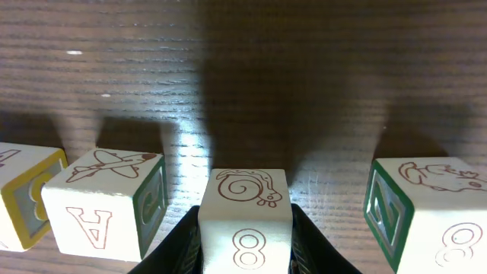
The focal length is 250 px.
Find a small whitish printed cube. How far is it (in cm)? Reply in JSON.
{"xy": [105, 200], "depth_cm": 7.7}
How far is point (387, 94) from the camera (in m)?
0.09
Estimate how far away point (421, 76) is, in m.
0.08
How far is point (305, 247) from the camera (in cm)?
6.5
